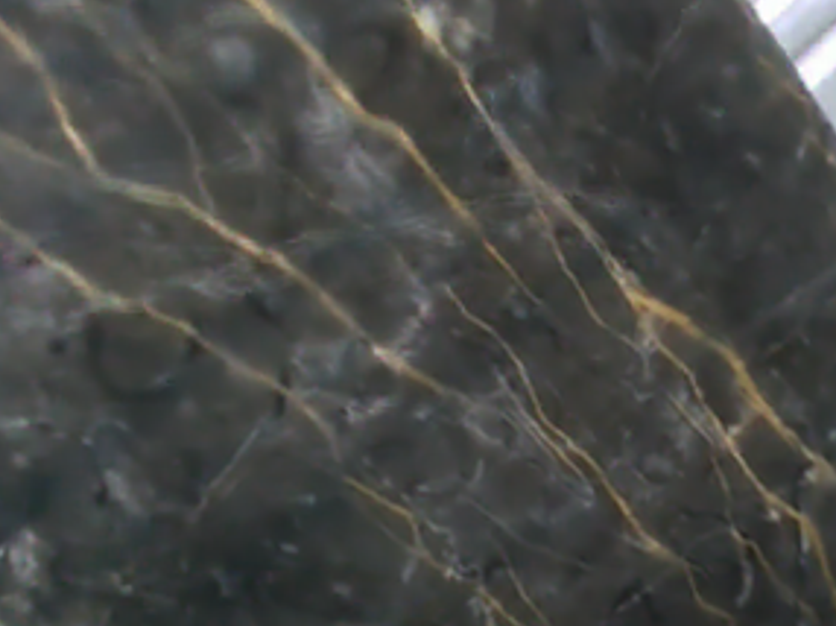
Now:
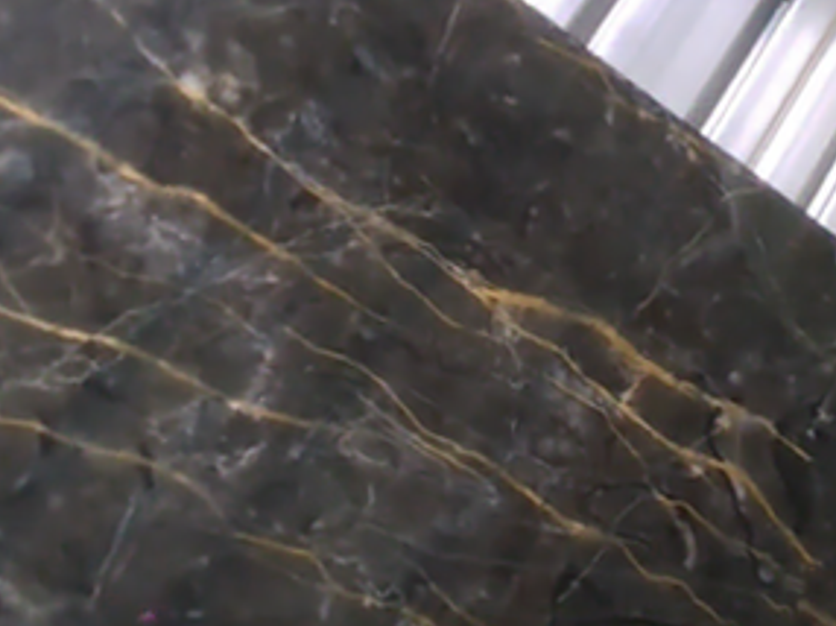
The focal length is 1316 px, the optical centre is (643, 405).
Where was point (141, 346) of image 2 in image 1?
[309, 274]
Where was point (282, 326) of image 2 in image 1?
[443, 284]
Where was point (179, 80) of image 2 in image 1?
[418, 12]
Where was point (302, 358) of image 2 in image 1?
[452, 320]
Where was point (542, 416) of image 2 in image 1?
[654, 432]
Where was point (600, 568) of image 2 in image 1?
[662, 588]
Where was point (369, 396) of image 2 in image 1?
[503, 373]
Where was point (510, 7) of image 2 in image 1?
[743, 18]
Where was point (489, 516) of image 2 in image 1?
[580, 516]
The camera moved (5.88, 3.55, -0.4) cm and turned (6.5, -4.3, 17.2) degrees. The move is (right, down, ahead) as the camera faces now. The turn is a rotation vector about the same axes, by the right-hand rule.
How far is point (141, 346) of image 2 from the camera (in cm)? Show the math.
In image 1: (309, 274)
Lens distortion: small
Corrected for the turn = (309, 274) rotated by (-6.5, 4.3, -17.2) degrees = (410, 511)
Disparity in x = 410 - 141 = 269 px
Pixels from centre = 410 - 643 = -233 px
Depth = (focal length * move right - pixels from centre * move ahead) / disparity = (1316 * 5.88 - (-233) * (-0.4)) / 269 = (7738.08 - 93.2) / 269 = 7644.88 / 269 = 28.4 cm
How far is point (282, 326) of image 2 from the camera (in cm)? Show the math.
In image 1: (443, 284)
Lens distortion: small
Corrected for the turn = (443, 284) rotated by (-6.5, 4.3, -17.2) degrees = (538, 481)
Disparity in x = 538 - 282 = 256 px
Pixels from centre = 538 - 643 = -105 px
Depth = (focal length * move right - pixels from centre * move ahead) / disparity = (1316 * 5.88 - (-105) * (-0.4)) / 256 = (7738.08 - 42) / 256 = 7696.08 / 256 = 30.1 cm
